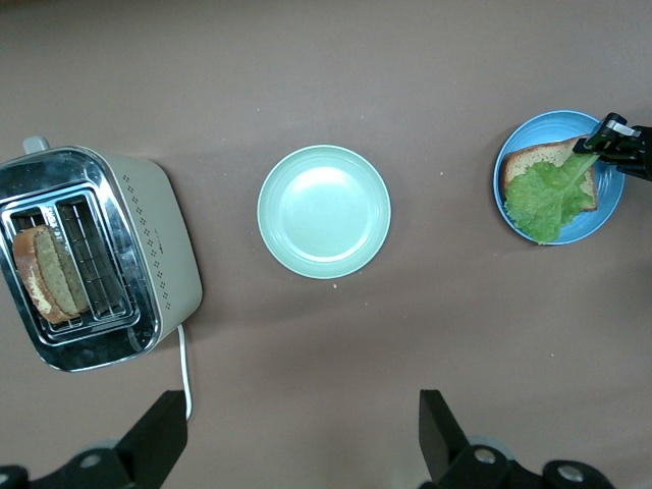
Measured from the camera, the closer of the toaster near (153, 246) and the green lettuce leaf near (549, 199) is the toaster.
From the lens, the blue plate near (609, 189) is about 0.594 m away.
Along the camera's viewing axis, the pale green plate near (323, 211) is 0.602 m out.
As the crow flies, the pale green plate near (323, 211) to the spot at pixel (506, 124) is 0.309 m.
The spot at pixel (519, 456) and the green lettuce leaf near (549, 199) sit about 0.443 m from each other.
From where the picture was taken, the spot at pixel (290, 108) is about 0.589 m away.
